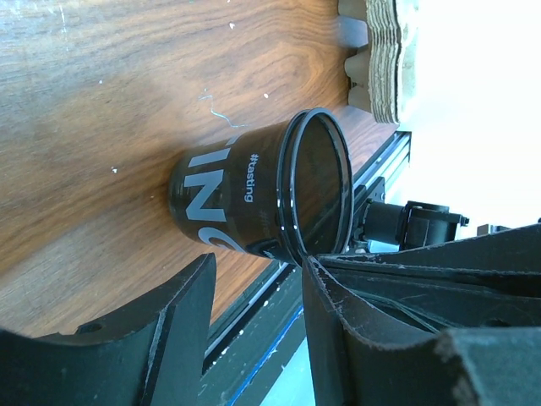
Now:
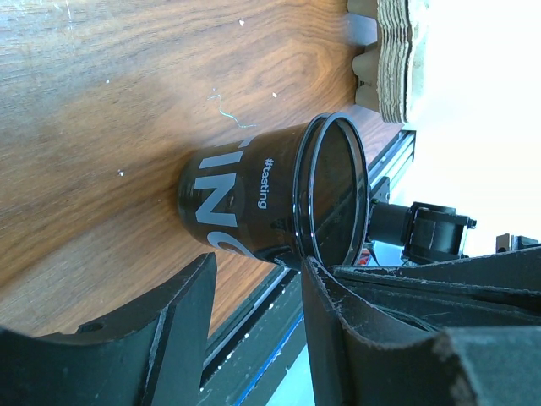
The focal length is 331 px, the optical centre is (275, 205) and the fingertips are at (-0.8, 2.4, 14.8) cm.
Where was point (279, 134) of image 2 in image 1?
[264, 131]
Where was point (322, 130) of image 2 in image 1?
[302, 124]
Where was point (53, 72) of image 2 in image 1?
[48, 73]
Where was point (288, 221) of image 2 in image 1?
[274, 214]
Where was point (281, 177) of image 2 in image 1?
[265, 170]
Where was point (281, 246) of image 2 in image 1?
[269, 240]
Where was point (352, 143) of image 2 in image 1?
[334, 138]
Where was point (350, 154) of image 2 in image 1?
[334, 149]
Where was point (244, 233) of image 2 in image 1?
[232, 227]
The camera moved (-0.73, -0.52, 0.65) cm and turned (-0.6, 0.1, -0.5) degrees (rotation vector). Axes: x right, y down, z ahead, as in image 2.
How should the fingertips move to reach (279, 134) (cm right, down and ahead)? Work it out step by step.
In image 1: (264, 131)
Lens distortion: small
Without the rotation = (264, 131) rotated by (0.6, -0.1, 0.5) degrees = (264, 127)
Shift in x = 264 − 279 = -15 px
Pixels from centre = 264 − 275 = -11 px
Depth = (focal length × move right − pixels from centre × move ahead) / shift = (331 × (-0.73) − (-11) × 0.65) / (-15) = (-241.63 − (-7.15)) / (-15) = -234.48 / (-15) = 15.6 cm
Right of the camera = (x − centre x) × depth / focal length = (279 − 275) × 15.6 / 331 = 0.2 cm
Down from the camera = (y − centre y) × depth / focal length = (134 − 205) × 15.6 / 331 = -3.3 cm
Offset = (right, down, depth) − fingertips = (0.2, -3.3, 15.6) − (-0.8, 2.4, 14.8) = (1.0, -5.7, 0.8) cm
Between the fingers? no
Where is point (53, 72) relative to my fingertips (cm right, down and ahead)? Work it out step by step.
In image 1: (48, 73)
Lens distortion: small
Without the rotation = (48, 73) rotated by (0.6, -0.1, 0.5) degrees = (47, 67)
Shift in x = 47 − 53 = -6 px, too small to triangulate
Depth by eye ≈ 14.2 cm
Right of the camera ≈ -9.7 cm
Down from the camera ≈ -5.8 cm
Offset = (right, down, depth) − fingertips = (-9.7, -5.8, 14.2) − (-0.8, 2.4, 14.8) = (-8.9, -8.2, -0.6) cm
Between the fingers? no
